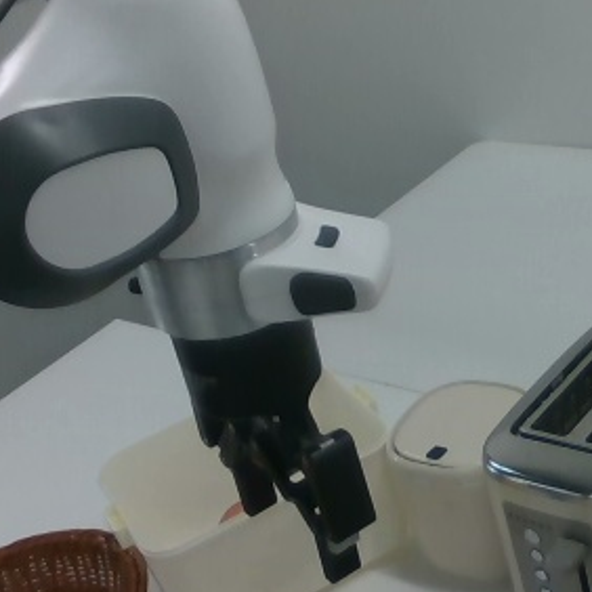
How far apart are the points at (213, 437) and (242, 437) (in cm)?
5.4
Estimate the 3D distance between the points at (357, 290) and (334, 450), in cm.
9.1
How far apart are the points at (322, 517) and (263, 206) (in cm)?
17.4
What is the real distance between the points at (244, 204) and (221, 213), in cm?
1.2
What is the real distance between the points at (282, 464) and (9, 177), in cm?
23.9
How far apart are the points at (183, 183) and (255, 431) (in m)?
0.181
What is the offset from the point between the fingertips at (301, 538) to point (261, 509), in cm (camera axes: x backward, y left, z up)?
-2.9, 2.8, 1.5
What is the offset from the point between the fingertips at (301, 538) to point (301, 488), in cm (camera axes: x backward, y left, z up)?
6.8, -0.7, 3.6
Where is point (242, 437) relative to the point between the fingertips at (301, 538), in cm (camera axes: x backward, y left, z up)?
3.8, 3.0, 6.2
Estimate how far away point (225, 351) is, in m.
0.653
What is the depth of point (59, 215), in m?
0.535
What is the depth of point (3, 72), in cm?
55.2
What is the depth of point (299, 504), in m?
0.704
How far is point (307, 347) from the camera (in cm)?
67.8
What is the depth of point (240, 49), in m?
0.587
